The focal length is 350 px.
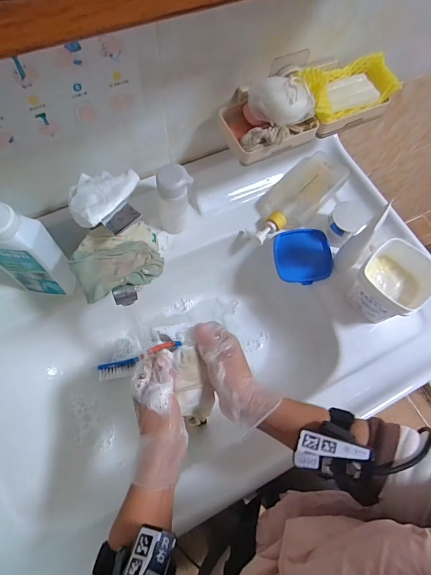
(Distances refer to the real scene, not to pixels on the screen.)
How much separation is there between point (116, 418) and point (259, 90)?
0.55 m

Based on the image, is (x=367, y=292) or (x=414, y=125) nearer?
(x=367, y=292)

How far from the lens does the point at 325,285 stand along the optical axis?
1.918 feet

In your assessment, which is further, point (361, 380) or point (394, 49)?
point (394, 49)

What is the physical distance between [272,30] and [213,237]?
1.012ft

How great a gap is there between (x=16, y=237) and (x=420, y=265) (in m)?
0.54

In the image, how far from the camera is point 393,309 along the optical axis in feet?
1.64

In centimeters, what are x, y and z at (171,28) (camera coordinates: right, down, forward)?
(-4.9, -29.2, 39.6)

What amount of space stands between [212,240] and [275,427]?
1.123 ft

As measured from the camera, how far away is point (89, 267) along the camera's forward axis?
420 millimetres

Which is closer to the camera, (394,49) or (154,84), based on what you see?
(154,84)

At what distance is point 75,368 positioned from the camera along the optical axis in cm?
61.8

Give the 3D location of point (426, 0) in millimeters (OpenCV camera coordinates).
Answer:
(338, -458, 562)

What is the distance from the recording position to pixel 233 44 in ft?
1.48

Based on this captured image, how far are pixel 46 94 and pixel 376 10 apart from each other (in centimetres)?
47.1

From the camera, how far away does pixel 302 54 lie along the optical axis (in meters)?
0.51

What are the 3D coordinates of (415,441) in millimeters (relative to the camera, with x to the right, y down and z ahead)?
(195, 151, 344)

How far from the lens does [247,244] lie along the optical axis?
63.7cm

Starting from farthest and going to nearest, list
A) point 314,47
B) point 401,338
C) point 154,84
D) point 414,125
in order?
1. point 414,125
2. point 401,338
3. point 314,47
4. point 154,84

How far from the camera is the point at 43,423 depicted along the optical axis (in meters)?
0.55

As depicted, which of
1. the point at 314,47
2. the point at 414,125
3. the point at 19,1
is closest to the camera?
the point at 19,1

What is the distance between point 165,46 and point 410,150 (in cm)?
82.1

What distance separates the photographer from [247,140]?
47.0 centimetres
